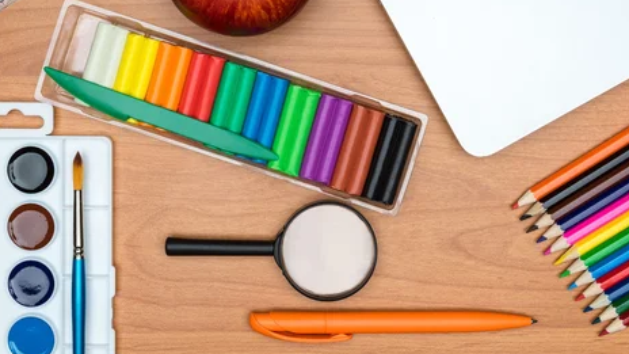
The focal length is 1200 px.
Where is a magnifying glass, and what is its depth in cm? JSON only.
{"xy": [307, 251], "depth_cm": 60.8}
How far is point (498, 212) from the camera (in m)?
0.62
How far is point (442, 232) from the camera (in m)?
0.62
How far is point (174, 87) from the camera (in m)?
0.60
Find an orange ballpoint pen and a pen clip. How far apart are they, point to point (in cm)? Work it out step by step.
Orange ballpoint pen: pixel (378, 322), depth ≈ 60.7 cm
Pen clip: pixel (298, 335), depth ≈ 60.8 cm
Difference across the image ≈ 4.1 cm
Depth difference = 60.8 − 60.7 = 0.1 cm
Total distance = √(difference across the image² + depth difference²) = √(4.1² + 0.1²) = 4.1 cm
